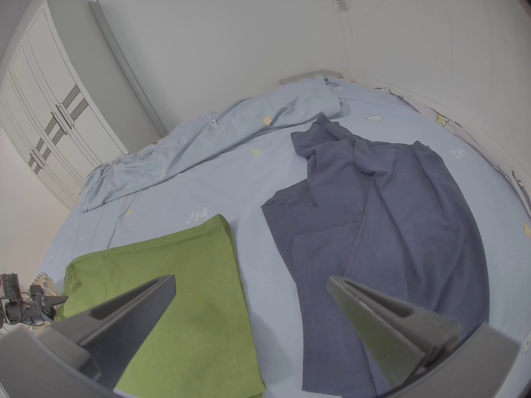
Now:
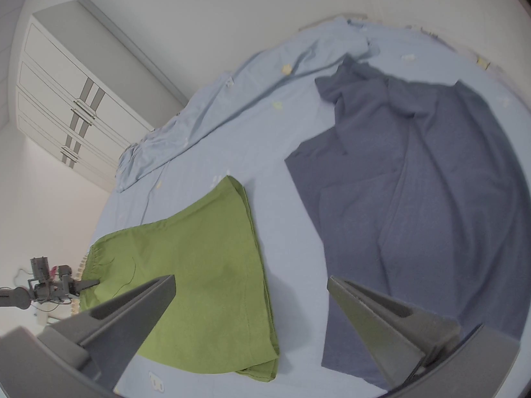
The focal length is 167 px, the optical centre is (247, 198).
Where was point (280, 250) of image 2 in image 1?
[256, 290]
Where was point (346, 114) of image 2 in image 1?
[317, 169]
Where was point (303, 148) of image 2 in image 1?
[278, 197]
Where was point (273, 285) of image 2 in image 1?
[250, 322]
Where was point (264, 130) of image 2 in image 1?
[242, 175]
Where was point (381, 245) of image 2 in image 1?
hidden
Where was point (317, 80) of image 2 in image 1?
[293, 134]
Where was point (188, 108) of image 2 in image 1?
[168, 140]
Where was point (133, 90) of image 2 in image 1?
[116, 109]
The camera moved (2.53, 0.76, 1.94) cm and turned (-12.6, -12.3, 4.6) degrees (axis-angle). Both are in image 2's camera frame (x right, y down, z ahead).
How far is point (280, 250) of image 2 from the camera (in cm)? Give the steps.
Match in image 1: (256, 290)
Lens distortion: too large to triangulate
Depth ~ 19.6 cm
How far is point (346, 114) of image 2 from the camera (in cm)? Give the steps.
Match in image 1: (317, 169)
Lens distortion: too large to triangulate
Depth ~ 22.0 cm
